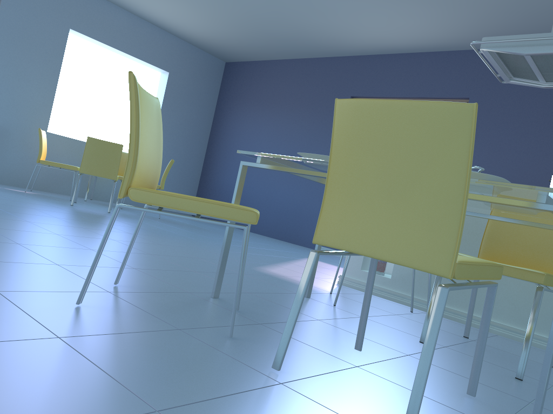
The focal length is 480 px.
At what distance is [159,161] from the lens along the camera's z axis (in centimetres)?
170

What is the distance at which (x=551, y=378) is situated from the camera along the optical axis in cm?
179

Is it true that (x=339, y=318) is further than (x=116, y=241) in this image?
No

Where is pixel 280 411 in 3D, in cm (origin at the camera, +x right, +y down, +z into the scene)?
(1, 41, 96)

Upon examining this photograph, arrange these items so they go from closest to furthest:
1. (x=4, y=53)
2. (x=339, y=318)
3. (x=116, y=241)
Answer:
(x=339, y=318)
(x=116, y=241)
(x=4, y=53)

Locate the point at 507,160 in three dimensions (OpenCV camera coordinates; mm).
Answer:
(2268, -454, 4704)

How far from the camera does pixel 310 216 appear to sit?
6.11 meters

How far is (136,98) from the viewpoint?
140 cm

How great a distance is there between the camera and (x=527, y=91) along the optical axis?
15.3 ft

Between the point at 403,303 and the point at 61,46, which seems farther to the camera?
the point at 61,46

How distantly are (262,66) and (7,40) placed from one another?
10.8 ft

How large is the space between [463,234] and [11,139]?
16.4 feet

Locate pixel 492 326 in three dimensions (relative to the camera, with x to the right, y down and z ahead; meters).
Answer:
(1.14, 0.63, 2.54)

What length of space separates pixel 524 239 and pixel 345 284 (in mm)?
1280

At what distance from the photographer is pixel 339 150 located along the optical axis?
3.91 feet

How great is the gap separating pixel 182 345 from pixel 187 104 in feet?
20.8

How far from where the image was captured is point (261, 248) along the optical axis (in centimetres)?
458

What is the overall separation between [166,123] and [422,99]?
11.8 ft

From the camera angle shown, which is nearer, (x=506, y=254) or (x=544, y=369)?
(x=544, y=369)

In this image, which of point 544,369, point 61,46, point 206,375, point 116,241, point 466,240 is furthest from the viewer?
point 61,46

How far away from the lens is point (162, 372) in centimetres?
103

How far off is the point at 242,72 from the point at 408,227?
21.8 feet

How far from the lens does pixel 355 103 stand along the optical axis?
1142mm
